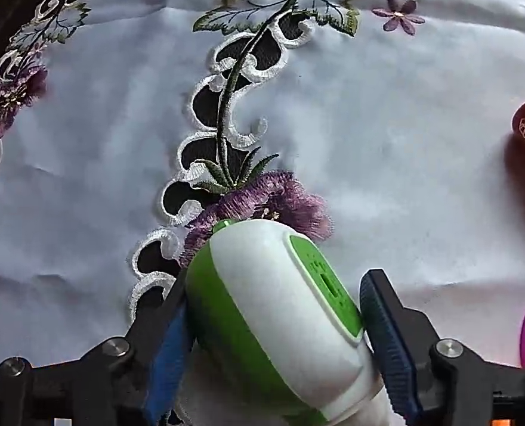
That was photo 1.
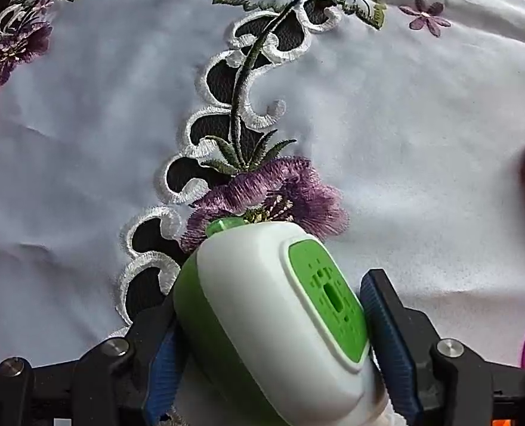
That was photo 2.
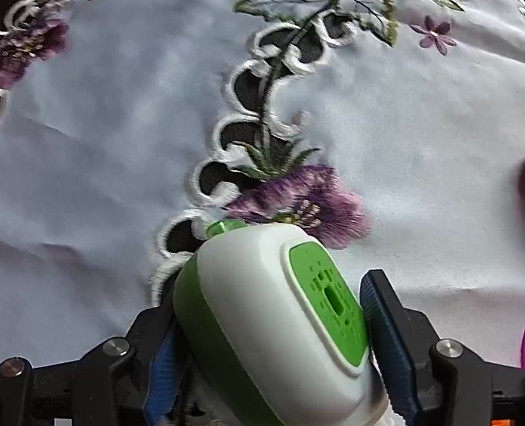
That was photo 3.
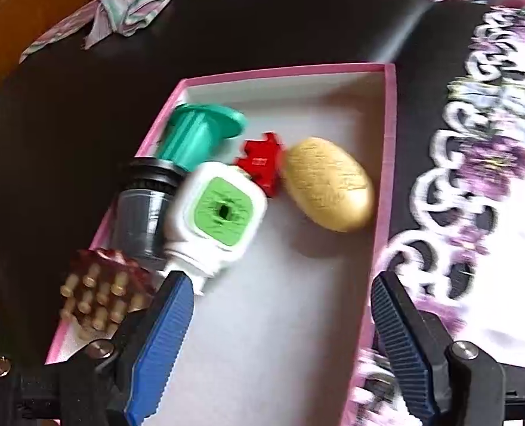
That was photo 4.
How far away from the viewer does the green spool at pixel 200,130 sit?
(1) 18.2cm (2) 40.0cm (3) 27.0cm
3
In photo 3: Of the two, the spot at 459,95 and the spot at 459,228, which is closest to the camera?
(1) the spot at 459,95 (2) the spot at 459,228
2
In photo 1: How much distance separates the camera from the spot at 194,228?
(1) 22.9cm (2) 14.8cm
2
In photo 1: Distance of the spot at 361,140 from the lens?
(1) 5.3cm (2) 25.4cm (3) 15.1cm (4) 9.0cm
3
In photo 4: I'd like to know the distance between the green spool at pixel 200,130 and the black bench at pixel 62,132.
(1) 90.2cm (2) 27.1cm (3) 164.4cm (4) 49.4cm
2
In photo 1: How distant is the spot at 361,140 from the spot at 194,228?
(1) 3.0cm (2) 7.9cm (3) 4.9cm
2
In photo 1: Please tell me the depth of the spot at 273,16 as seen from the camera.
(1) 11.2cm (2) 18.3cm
2
